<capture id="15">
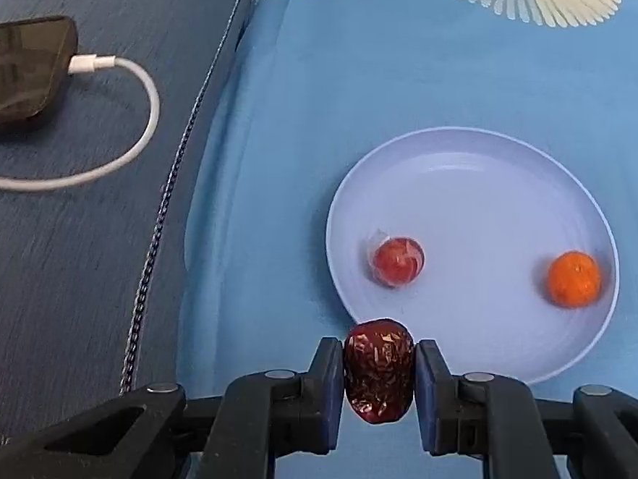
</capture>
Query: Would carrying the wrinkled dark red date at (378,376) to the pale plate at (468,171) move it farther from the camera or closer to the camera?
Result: Farther.
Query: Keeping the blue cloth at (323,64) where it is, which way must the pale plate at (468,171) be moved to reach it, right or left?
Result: Left.
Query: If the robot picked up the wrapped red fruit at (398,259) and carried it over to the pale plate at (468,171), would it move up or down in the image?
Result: Up.
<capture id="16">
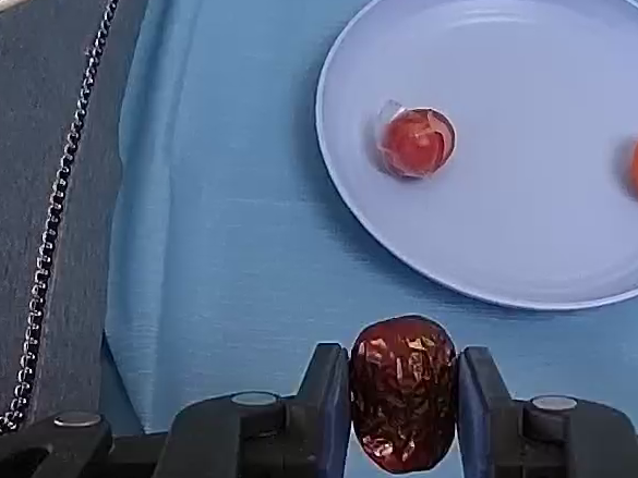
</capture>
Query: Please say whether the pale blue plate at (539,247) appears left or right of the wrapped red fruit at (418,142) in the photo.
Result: Right.
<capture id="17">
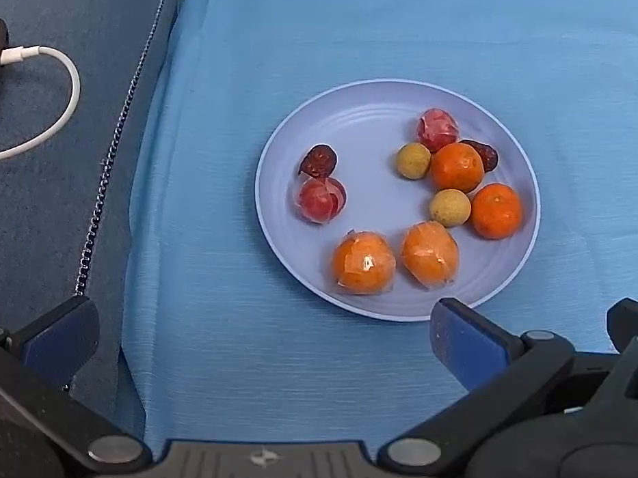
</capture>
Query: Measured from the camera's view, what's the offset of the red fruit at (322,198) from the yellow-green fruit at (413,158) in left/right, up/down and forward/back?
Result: Left: 68 millimeters / down: 28 millimeters / back: 21 millimeters.
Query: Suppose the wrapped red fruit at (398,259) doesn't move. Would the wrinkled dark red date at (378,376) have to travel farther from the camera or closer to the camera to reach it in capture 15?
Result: Farther.
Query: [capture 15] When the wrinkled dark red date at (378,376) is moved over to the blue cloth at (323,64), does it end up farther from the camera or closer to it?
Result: Farther.
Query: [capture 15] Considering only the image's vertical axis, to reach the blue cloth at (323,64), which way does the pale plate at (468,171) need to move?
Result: Up.
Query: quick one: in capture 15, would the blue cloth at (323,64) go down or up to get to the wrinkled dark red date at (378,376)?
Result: Down.
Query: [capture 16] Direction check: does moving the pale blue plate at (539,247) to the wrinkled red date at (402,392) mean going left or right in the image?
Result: Left.
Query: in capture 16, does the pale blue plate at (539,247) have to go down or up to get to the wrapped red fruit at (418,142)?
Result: Up.
